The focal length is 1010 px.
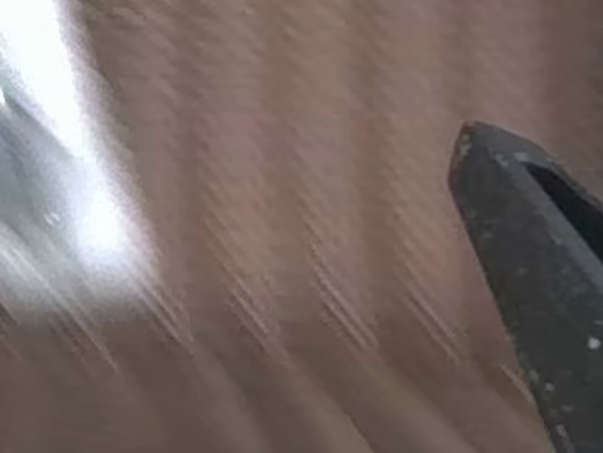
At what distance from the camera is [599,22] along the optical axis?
0.283 m

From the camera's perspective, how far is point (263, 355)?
0.259 meters

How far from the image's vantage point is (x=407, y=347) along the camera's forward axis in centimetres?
26.7

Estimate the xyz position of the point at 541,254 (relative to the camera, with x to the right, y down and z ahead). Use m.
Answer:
(0.023, 0.003, 0.111)

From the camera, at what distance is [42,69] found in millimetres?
253

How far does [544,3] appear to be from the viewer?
28.0 centimetres

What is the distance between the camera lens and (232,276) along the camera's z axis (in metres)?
0.259

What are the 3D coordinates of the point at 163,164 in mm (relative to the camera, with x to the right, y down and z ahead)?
(-36, -16, 257)

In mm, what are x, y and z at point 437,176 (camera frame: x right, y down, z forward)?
(32, -13, 272)

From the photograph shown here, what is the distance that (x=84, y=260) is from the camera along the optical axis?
0.823 feet

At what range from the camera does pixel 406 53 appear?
273mm

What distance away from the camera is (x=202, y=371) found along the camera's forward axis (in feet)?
0.830
